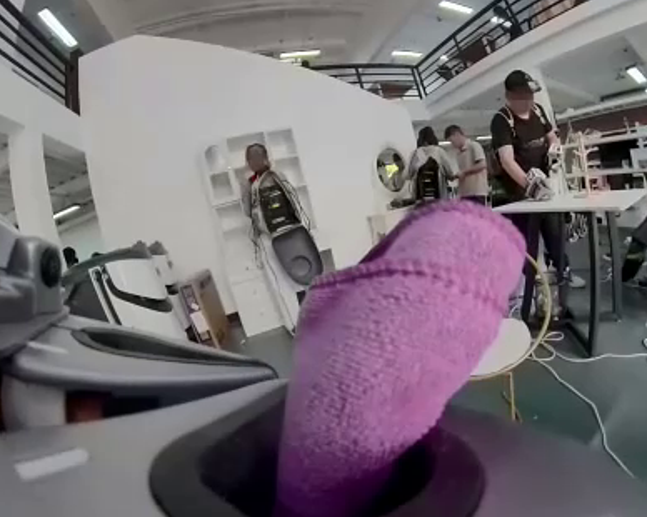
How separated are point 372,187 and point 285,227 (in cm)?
163.1

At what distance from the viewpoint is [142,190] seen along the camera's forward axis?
7.178ft

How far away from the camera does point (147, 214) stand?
223.1 centimetres

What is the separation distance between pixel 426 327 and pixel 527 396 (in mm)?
1272

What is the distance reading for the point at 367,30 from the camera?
5.481 meters

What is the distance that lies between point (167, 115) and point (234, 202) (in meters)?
1.187

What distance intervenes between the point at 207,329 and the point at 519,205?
235.3 centimetres

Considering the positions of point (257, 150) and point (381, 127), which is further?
point (381, 127)

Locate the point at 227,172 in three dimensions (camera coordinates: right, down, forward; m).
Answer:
(-0.939, -0.843, 2.319)

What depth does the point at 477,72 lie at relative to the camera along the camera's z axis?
319.9 centimetres

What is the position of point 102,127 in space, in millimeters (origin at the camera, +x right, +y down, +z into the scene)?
(-2324, -1380, 1974)

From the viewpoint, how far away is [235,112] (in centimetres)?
233.6

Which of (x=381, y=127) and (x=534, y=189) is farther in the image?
(x=381, y=127)

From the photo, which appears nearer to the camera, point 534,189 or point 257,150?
point 534,189

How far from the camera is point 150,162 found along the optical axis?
7.121 ft

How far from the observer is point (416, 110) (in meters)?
4.613

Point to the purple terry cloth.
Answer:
[392,339]

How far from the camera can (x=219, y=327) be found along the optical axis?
2197mm
